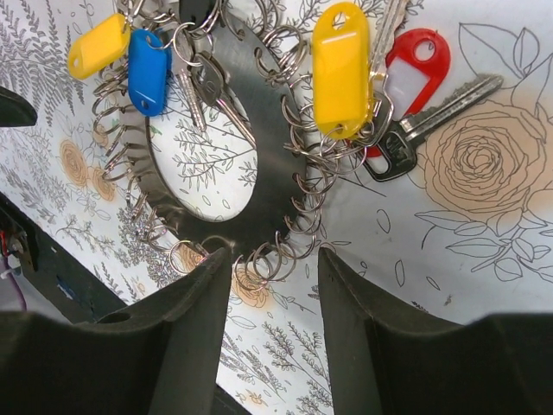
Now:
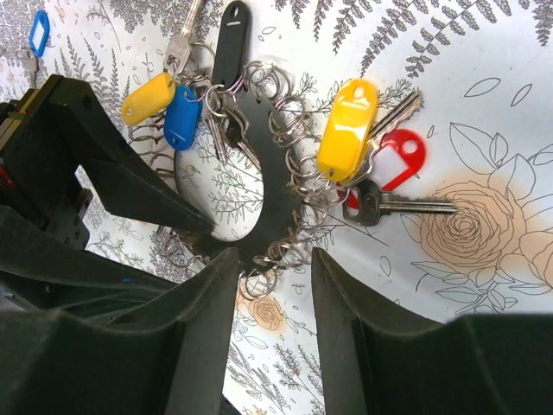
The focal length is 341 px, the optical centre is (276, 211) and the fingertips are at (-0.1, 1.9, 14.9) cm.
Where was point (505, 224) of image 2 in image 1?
[535, 152]
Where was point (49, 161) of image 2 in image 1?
out of view
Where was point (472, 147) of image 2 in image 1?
[489, 53]
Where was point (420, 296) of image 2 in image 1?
[427, 254]
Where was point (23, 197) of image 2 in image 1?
out of view
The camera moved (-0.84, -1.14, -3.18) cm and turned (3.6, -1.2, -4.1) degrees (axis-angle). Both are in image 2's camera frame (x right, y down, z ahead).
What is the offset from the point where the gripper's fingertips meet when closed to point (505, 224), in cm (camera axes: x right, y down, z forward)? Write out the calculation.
Match in image 1: (535, 152)
Lens distortion: small
With the camera's turn undone = (535, 152) rotated by (-3.6, 1.2, 4.1) degrees = (547, 192)
Shift in x = 547 - 505 = 42 px
Pixels from centre = 547 - 276 = 271 px
Depth = (focal length × move right - pixels from centre × move ahead) / shift = (341 × (-0.84) - 271 × (-3.18)) / 42 = (-286.44 - (-861.78)) / 42 = 575.34 / 42 = 13.7 cm
Right of the camera = (x - centre x) × depth / focal length = (505 - 276) × 13.7 / 341 = 9.2 cm
Down from the camera = (y - centre y) × depth / focal length = (224 - 211) × 13.7 / 341 = 0.5 cm
Offset = (right, down, depth) - fingertips = (9.2, 0.5, 13.7) - (-0.1, 1.9, 14.9) = (9.3, -1.4, -1.2) cm
Between the fingers? no
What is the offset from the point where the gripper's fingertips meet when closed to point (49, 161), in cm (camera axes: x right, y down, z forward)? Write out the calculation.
Match in image 1: out of view, so can't triangulate
Depth ≈ 17.2 cm
Right of the camera ≈ -11.6 cm
Down from the camera ≈ -2.6 cm
Offset = (right, down, depth) - fingertips = (-11.6, -2.6, 17.2) - (-0.1, 1.9, 14.9) = (-11.5, -4.5, 2.3) cm
Between the fingers? no
